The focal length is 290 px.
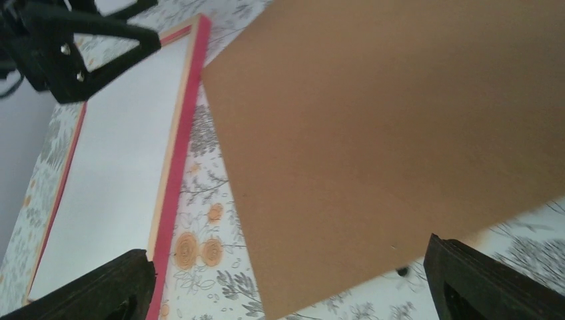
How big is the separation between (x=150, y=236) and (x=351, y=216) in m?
0.235

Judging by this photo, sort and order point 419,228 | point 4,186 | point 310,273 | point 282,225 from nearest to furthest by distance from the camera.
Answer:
point 419,228
point 310,273
point 282,225
point 4,186

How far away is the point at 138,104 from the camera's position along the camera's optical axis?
45.6 centimetres

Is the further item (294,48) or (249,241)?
(294,48)

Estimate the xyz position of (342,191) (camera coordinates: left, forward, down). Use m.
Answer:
(-0.045, 0.221, 0.022)

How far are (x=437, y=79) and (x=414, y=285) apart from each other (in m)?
0.142

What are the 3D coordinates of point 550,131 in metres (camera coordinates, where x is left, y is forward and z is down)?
(-0.151, 0.160, -0.017)

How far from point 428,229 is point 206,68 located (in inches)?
12.61

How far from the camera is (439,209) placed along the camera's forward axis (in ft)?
0.594

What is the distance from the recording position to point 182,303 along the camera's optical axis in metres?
0.291

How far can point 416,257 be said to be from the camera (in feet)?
0.596

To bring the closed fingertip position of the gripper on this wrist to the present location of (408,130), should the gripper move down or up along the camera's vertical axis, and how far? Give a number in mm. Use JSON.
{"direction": "up", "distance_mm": 57}

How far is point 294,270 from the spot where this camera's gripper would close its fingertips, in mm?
141

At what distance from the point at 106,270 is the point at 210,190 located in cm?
23.7

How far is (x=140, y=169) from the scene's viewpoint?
15.75 inches

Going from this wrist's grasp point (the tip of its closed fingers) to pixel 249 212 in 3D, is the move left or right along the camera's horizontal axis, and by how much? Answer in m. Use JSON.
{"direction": "left", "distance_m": 0.034}

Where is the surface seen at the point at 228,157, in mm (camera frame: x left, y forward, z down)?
(59, 306, -5)

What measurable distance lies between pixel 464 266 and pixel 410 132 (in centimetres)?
14.5

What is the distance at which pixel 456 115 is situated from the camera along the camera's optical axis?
19.0 centimetres

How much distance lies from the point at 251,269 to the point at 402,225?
0.136 m

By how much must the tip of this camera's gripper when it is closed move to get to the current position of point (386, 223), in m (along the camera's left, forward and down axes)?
(-0.069, 0.102, 0.008)

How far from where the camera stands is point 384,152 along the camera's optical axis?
0.692 ft

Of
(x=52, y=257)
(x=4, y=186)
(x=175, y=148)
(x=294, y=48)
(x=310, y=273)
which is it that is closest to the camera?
(x=310, y=273)

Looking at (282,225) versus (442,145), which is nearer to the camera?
(442,145)

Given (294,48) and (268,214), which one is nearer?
(268,214)

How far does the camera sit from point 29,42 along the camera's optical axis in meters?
0.188

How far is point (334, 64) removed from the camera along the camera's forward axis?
258 mm
